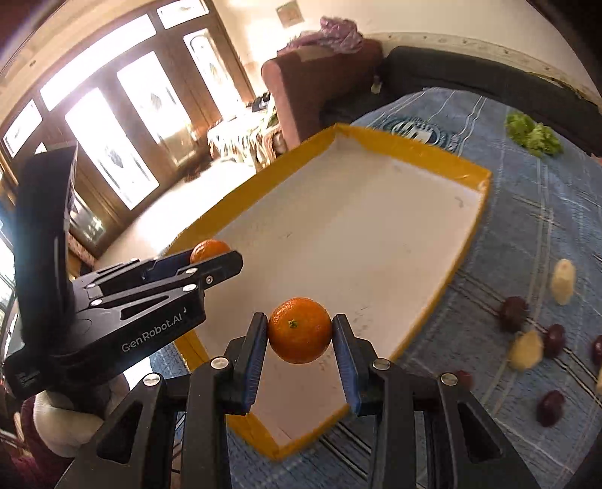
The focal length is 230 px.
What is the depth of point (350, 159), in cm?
28.9
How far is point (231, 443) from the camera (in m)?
0.122
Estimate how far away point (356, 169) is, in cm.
27.3
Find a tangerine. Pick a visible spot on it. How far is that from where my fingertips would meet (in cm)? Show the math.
Where the fingertips would meet: pixel (299, 323), depth ≈ 12.9 cm
Tangerine: pixel (300, 326), depth ≈ 10.6 cm
Forward = object depth - fingertip depth = 10.6 - 12.9 = -2.3 cm
Right of the fingertips ≈ 0.0 cm
Down from the fingertips ≈ -0.5 cm
Distance = √(forward² + right² + down²) = √((-2.3)² + 0.0² + (-0.5)²) = 2.4 cm
